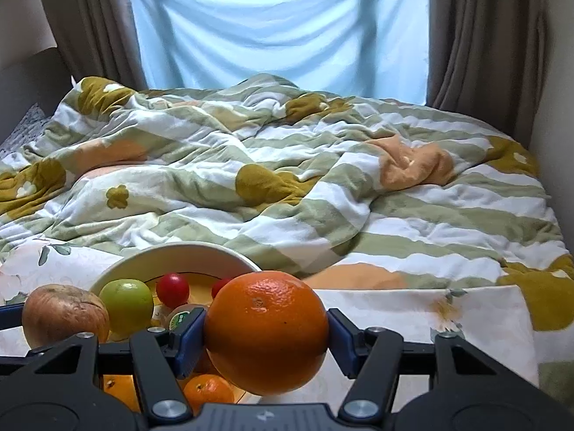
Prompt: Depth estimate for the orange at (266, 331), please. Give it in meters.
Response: Its depth is about 0.110 meters.

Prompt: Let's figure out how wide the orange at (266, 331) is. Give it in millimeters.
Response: 47 millimeters

